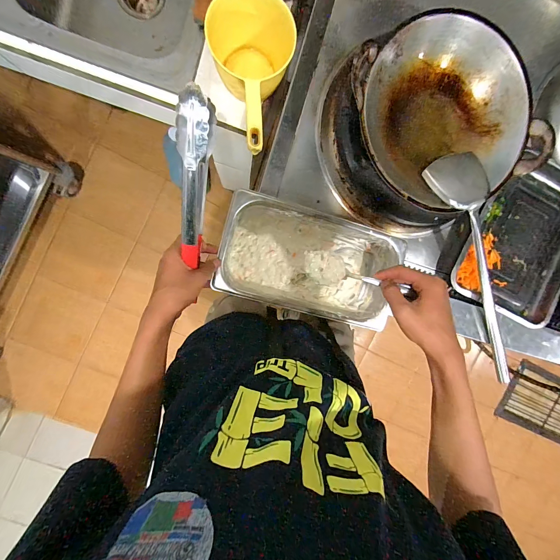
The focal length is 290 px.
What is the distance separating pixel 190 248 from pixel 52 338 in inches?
49.45

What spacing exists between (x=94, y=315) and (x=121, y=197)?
0.563 metres

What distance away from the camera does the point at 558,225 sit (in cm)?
64.4

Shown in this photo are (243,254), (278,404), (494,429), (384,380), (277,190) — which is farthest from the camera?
(494,429)

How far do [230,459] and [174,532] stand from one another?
65mm

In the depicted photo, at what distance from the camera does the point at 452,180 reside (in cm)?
55.3

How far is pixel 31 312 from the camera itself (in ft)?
3.991

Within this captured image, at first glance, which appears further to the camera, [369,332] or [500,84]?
[369,332]

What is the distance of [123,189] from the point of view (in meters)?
1.372

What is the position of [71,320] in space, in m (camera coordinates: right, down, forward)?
(-0.929, 0.180, 1.320)

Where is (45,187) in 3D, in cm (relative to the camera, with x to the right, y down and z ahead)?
(-81.5, -32.3, 103.3)

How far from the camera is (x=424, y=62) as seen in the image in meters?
0.537

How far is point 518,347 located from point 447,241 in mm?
293

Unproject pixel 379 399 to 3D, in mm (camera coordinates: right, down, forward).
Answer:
(497, 592, 1419)

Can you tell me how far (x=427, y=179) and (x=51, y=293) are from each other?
1452 millimetres

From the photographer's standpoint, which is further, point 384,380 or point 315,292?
point 384,380

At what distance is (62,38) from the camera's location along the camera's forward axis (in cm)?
57.3

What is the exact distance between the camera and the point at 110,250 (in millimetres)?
1342

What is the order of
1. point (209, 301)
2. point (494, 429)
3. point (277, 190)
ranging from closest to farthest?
point (277, 190) < point (209, 301) < point (494, 429)

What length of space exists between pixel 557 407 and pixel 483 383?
21.28 inches

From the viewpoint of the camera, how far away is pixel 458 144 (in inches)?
23.16

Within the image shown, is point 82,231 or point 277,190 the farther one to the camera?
point 82,231

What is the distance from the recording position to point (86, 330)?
137.2cm
